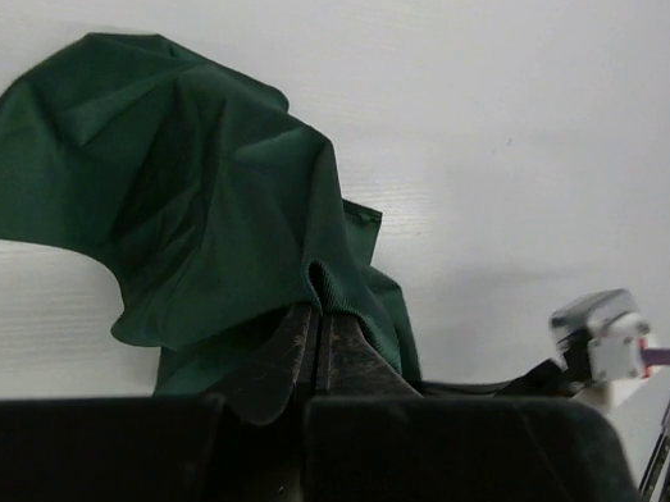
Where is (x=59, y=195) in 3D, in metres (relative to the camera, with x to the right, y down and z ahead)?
(-0.162, -0.033, 0.295)

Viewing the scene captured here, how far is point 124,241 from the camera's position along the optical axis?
0.306 m

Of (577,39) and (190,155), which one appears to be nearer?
(190,155)

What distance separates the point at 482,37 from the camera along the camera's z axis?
0.417 metres

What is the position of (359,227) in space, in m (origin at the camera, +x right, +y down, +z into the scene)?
(0.019, -0.018, 0.382)

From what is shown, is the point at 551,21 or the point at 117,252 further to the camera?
the point at 551,21

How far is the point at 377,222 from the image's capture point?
1.271 ft

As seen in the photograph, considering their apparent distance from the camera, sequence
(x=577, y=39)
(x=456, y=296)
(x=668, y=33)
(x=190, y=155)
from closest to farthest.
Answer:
1. (x=190, y=155)
2. (x=456, y=296)
3. (x=577, y=39)
4. (x=668, y=33)

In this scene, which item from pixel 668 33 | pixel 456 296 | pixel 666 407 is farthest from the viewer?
pixel 666 407

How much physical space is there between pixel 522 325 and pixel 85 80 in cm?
39.3

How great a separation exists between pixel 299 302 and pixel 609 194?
45.4 cm

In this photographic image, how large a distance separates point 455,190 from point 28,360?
32.9 cm

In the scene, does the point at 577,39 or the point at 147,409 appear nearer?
the point at 147,409

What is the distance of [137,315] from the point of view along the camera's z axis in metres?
0.293

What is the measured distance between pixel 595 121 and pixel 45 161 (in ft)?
1.510

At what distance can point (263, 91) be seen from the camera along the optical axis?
0.345m

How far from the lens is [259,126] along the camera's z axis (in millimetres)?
292

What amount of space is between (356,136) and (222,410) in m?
0.355

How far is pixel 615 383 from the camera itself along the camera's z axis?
0.770ft

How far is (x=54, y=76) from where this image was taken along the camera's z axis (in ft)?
0.953

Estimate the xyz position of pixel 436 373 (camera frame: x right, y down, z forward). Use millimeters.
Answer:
(85, 103, 421)

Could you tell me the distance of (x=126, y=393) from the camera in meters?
0.329

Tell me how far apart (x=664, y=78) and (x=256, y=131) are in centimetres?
45.6
